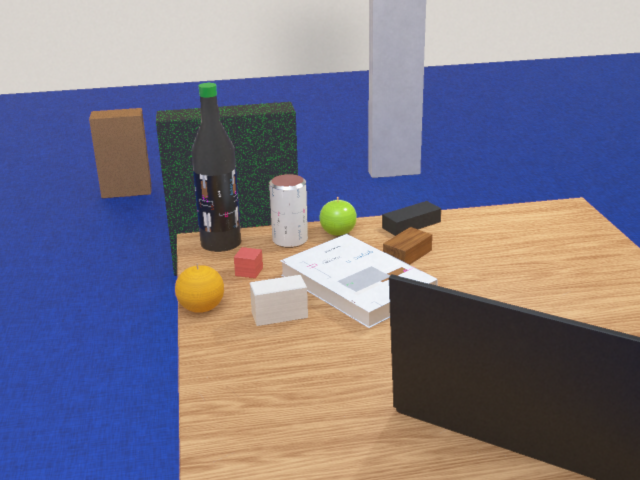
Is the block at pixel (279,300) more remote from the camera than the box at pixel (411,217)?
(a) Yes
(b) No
(b) No
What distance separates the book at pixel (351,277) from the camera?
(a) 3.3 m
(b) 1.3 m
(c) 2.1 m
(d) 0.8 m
(b) 1.3 m
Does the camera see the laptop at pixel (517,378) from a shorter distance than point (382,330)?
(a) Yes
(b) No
(a) Yes
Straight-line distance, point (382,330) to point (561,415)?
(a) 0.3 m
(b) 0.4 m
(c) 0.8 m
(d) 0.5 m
(b) 0.4 m
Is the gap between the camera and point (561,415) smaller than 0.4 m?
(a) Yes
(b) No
(b) No
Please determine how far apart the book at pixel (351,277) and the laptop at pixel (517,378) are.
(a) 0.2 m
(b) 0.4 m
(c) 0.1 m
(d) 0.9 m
(b) 0.4 m
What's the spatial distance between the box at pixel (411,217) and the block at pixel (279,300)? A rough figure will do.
0.4 m.
